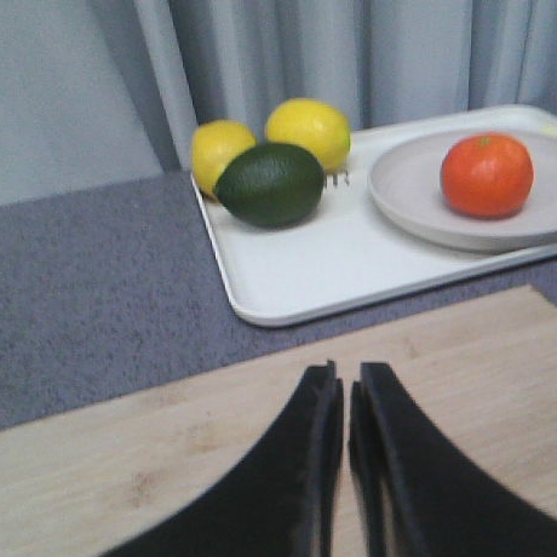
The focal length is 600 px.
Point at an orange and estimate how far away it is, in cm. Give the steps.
Pixel: (487, 174)
Opposite edges: (441, 175), (533, 175)
Size in pixels = 533 - 441 = 92 px
Real size ≈ 6.9 cm
Depth = focal length × real size / size in pixels = 600 × 6.9 / 92 = 45.0 cm
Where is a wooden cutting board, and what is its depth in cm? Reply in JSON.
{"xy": [517, 386], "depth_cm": 31.3}
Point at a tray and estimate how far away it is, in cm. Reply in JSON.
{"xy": [348, 259], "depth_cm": 44.2}
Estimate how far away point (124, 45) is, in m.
0.532
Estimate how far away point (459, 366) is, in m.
0.327
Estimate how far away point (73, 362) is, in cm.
36.5
